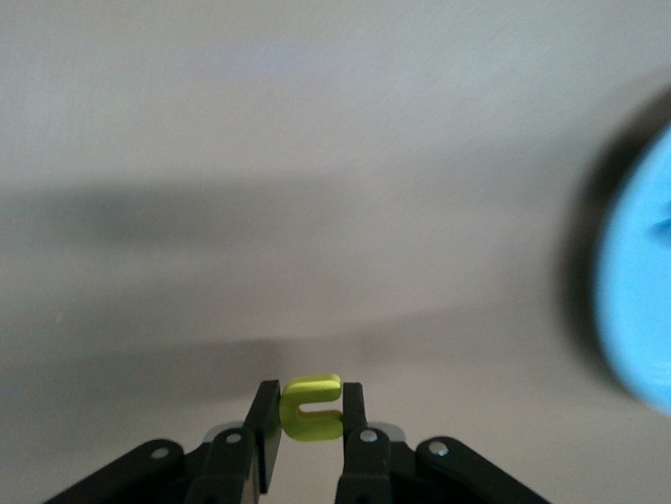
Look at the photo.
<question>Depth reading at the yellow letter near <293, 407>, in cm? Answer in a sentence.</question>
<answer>The yellow letter near <293, 407> appears at a camera distance of 15.0 cm.</answer>
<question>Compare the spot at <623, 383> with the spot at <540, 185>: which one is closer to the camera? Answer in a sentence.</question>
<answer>Of the spot at <540, 185> and the spot at <623, 383>, the one nearer the lens is the spot at <540, 185>.</answer>
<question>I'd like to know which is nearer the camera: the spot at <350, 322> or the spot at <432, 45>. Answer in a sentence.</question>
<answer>Checking the spot at <350, 322> against the spot at <432, 45>, the one with less depth is the spot at <432, 45>.</answer>
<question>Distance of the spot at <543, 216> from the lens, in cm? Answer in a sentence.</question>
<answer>The spot at <543, 216> has a depth from the camera of 20.7 cm.</answer>
